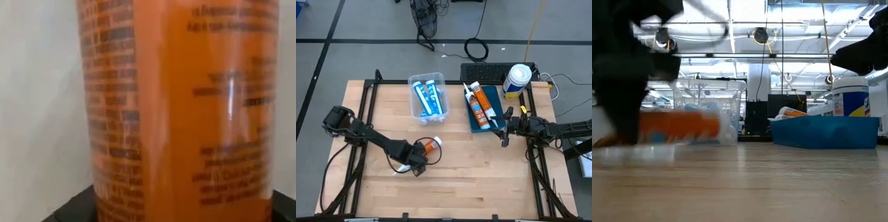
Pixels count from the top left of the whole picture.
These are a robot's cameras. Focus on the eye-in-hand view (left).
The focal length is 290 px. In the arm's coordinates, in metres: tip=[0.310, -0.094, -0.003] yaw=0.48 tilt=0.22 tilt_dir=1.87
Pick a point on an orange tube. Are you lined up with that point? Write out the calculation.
Orange tube: pixel (182, 131)
Going straight down, the gripper lands at: (170, 184)
Error right in the image: about -0.004 m
Error up in the image: about 0.026 m
Image right, in the arm's axes = (cos(yaw), sin(yaw)) = (cos(0.48), sin(0.48)) = (0.887, 0.462)
Image up, in the arm's axes = (-sin(yaw), cos(yaw)) = (-0.462, 0.887)
Move = error right * image right + error up * image up = -0.004 * (0.887, 0.462) + 0.026 * (-0.462, 0.887) = (-0.016, 0.021) m
Target = tip + move = (0.310, -0.094) + (-0.016, 0.021) = (0.294, -0.073) m
Distance to move = sqrt((-0.016)^2 + 0.021^2) = 0.026 m
Lined up (within 0.02 m)? 0.026 >= 0.02, so no
